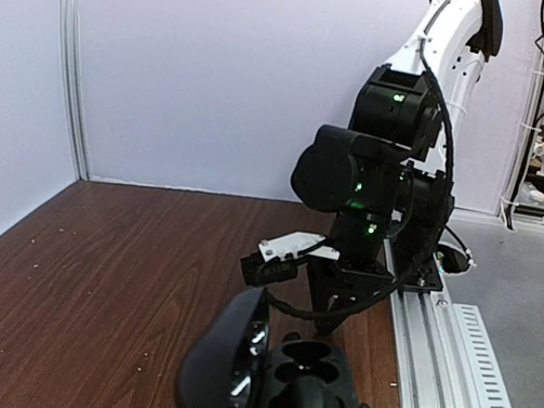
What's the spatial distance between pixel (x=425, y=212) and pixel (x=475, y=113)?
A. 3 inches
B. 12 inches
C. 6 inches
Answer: B
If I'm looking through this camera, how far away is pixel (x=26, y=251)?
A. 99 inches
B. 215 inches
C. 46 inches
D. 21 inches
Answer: D
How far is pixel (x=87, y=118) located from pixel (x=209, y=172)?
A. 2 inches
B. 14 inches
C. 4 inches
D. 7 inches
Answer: B
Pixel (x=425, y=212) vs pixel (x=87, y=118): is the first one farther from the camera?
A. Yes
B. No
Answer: B
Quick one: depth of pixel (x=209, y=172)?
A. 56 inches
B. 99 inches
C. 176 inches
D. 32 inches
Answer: D
